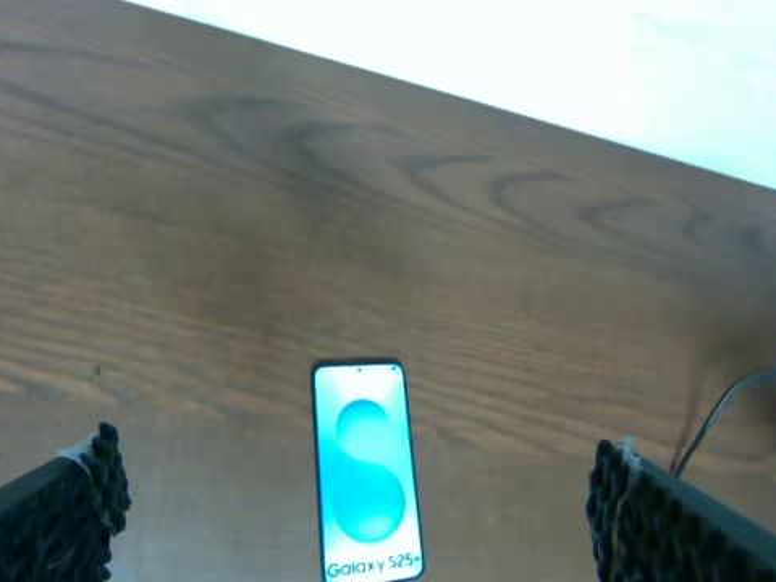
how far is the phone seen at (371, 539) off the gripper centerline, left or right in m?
0.006 metres to the right
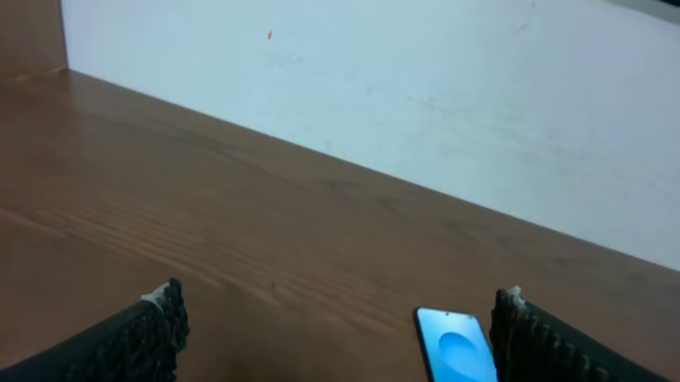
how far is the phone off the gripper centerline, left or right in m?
0.112 metres to the right
